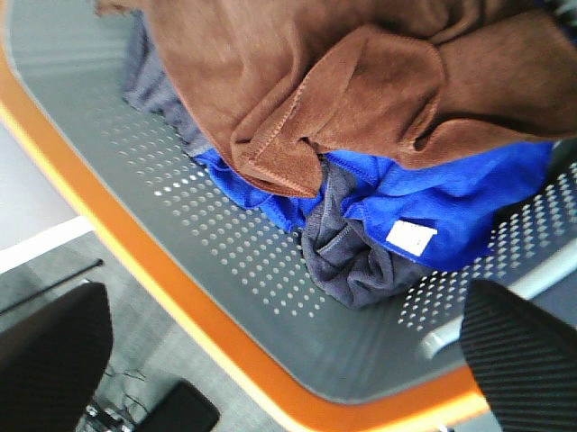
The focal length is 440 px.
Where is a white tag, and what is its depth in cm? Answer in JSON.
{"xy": [410, 238], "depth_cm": 32.2}
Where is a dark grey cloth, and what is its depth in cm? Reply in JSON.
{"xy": [347, 261], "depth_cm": 36.5}
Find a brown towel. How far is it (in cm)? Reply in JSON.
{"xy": [361, 81], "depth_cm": 28.1}
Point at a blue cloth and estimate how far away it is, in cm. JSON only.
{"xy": [451, 199], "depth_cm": 30.4}
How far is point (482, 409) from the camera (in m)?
0.205
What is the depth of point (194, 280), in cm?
29.4
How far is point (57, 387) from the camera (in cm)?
9.4
